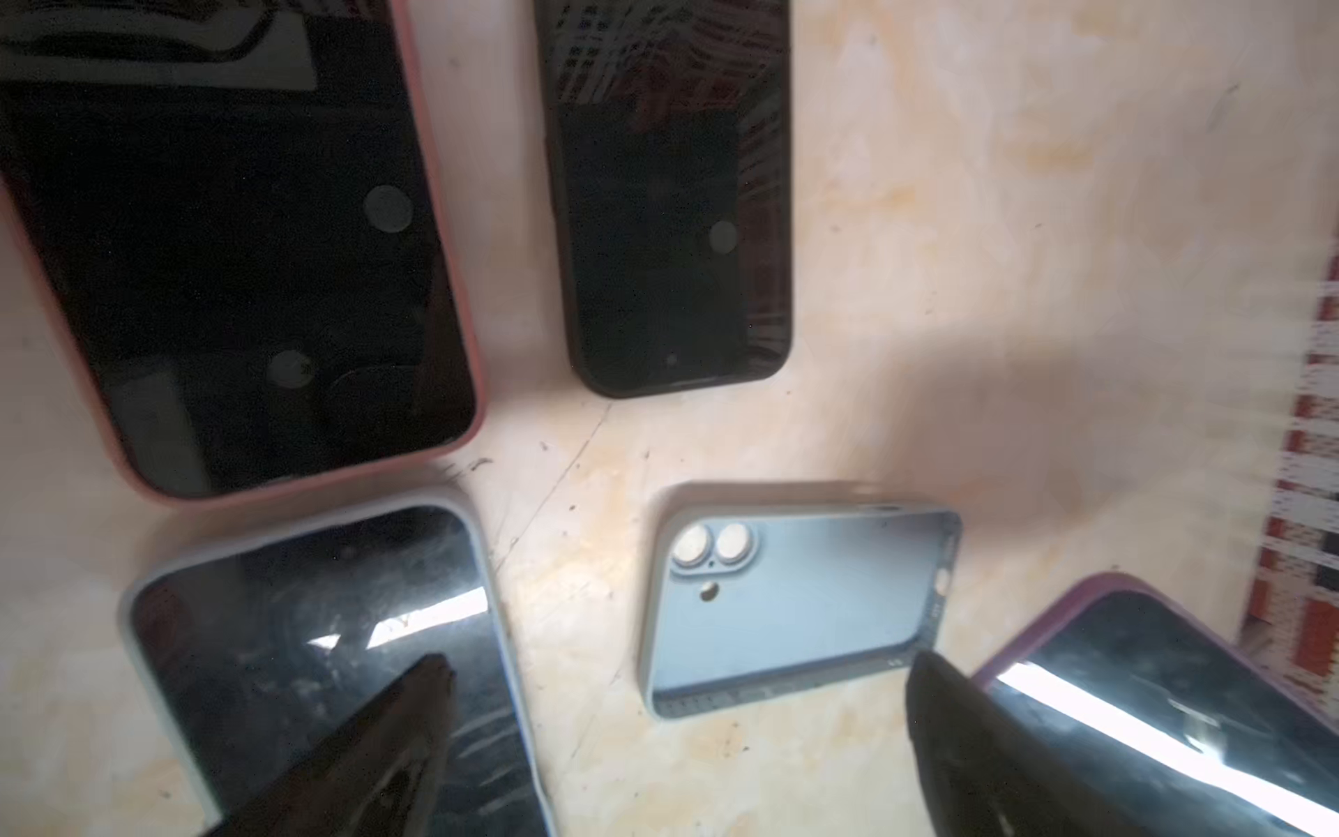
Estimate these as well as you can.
(1) Imagine someone sliding the case at (790,602) over to the pink-rimmed phone at (232,239). Right or left, in the image?
Solution: Left.
(2) To get the case at (790,602) over to the pink-rimmed phone at (232,239), would it have to move closer to the camera or farther from the camera?
Solution: Closer.
(3) Is the case at (790,602) narrow enough for a parallel gripper with a 6cm stroke? Write 1 for yes and 0 for no.
Solution: 0
(4) In the wrist camera's frame, what's the left/right, up/down and forward/back translation from the black phone at (674,196) to the case at (790,602)? I need it in cm.
Solution: 4.7cm to the right, 12.9cm down and 5.9cm forward.
(5) Direction in the image for moving the pink-rimmed phone at (232,239) to the case at (790,602)? Answer up or down.
Solution: Down.
